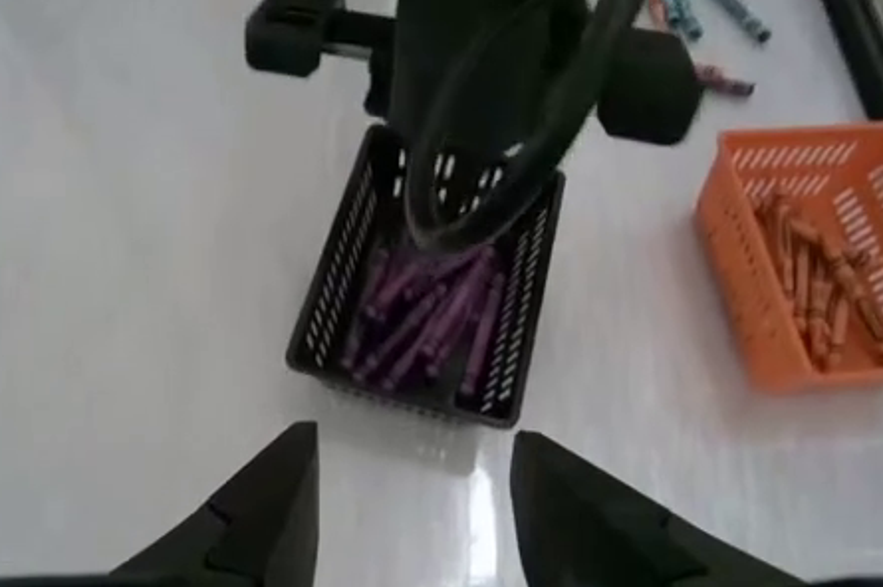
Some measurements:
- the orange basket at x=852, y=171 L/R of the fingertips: right
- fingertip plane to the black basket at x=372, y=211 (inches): 12
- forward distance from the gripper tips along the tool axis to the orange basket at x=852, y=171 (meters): 0.31
